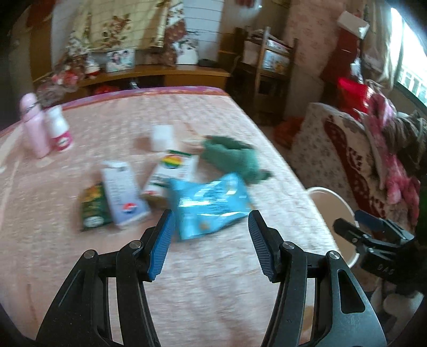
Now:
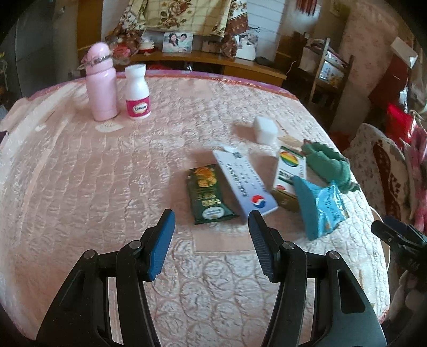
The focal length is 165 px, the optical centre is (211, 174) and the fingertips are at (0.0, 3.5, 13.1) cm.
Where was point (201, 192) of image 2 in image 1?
[85, 206]
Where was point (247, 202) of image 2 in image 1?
[120, 210]
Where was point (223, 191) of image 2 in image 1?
[105, 203]
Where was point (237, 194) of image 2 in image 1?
[112, 204]
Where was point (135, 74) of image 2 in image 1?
[53, 116]
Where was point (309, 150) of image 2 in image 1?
[206, 146]
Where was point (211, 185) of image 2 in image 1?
[93, 200]
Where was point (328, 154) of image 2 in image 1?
[228, 145]
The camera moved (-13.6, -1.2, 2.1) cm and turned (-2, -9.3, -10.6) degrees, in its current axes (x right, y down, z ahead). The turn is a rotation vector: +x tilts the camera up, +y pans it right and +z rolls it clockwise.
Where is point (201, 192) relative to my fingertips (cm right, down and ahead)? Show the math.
Match in image 1: (85, 206)
Lens distortion: too large to triangulate
Depth ≈ 18.2 cm
Right of the camera = (x − centre x) × depth ÷ focal length = (201 − 211) × 18.2 ÷ 165 = -1.1 cm
Down from the camera = (y − centre y) × depth ÷ focal length = (192 − 174) × 18.2 ÷ 165 = 2.0 cm
Offset = (right, down, depth) − fingertips = (-1.1, 2.0, 18.2) − (0.0, 3.5, 13.1) = (-1.1, -1.5, 5.1) cm
Would the fingertips close on that exact spot? no
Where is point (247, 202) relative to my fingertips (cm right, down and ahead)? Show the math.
Match in image 1: (120, 210)
Lens distortion: too large to triangulate
Depth ≈ 18.7 cm
Right of the camera = (x − centre x) × depth ÷ focal length = (247 − 211) × 18.7 ÷ 165 = 4.1 cm
Down from the camera = (y − centre y) × depth ÷ focal length = (202 − 174) × 18.7 ÷ 165 = 3.2 cm
Offset = (right, down, depth) − fingertips = (4.1, 3.2, 18.7) − (0.0, 3.5, 13.1) = (4.1, -0.3, 5.6) cm
Would the fingertips close on that exact spot? no
